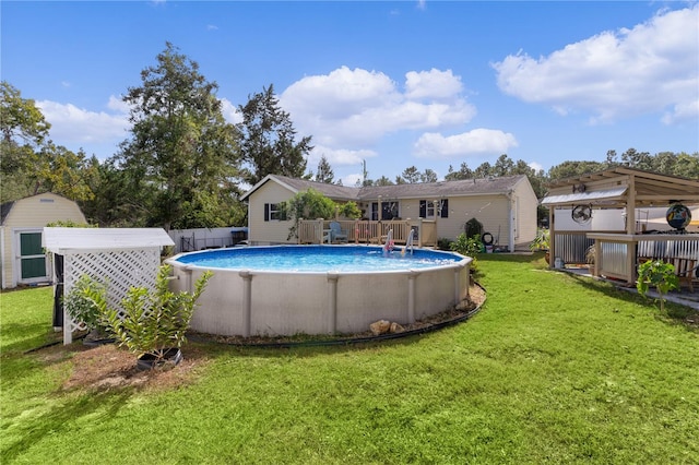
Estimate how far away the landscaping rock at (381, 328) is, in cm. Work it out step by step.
Endpoints: (369, 330), (391, 324)
Real size: about 33.5 cm
Size in the image = sqrt((391 - 369)^2 + (330 - 324)^2) = 23 px
Focal length: about 340 px
Distance from the camera = focal length * real size / size in the image = 340 * 33.5 / 23 = 495.2 cm
